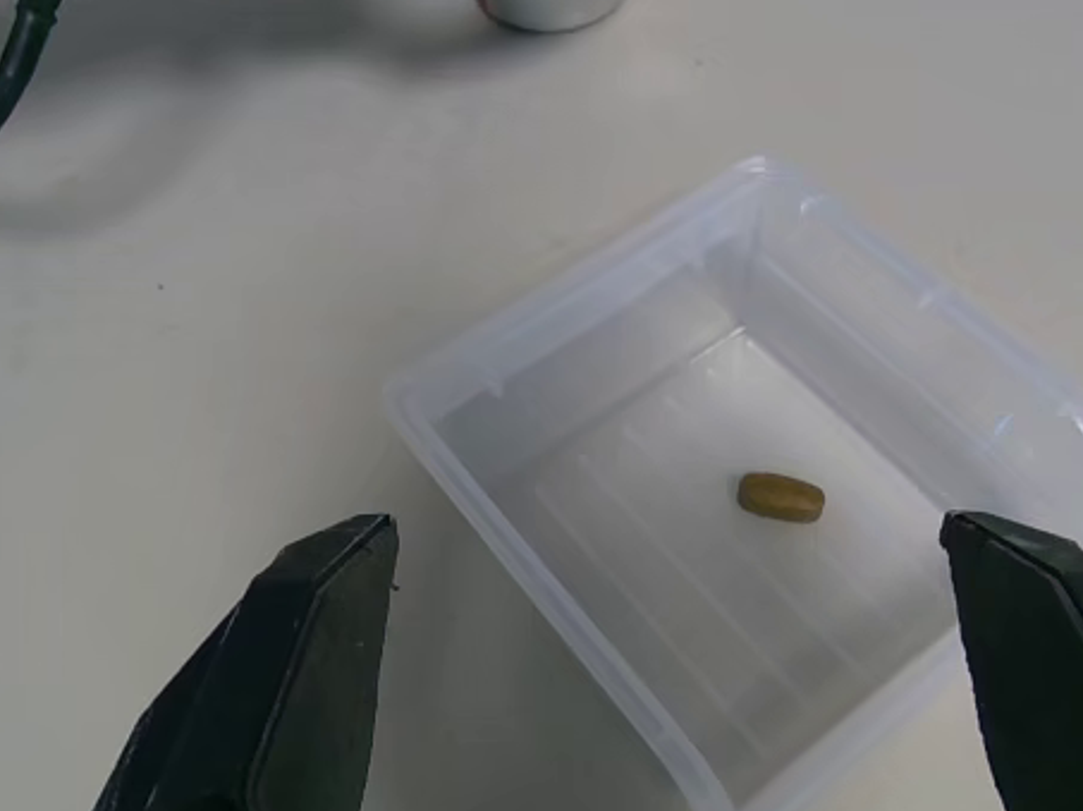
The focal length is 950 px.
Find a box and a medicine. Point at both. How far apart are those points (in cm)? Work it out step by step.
Box: at (565, 374), depth ~ 23.6 cm
Medicine: at (780, 496), depth ~ 20.8 cm
Gap in the image plane ~ 5.7 cm
Depth gap = 23.6 - 20.8 = 2.8 cm
Distance = sqrt(gap in the image plane**2 + depth gap**2) = sqrt(5.7**2 + 2.8**2) = 6.4 cm
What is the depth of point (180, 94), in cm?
32.2
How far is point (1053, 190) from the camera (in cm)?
27.1
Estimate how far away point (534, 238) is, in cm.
27.2
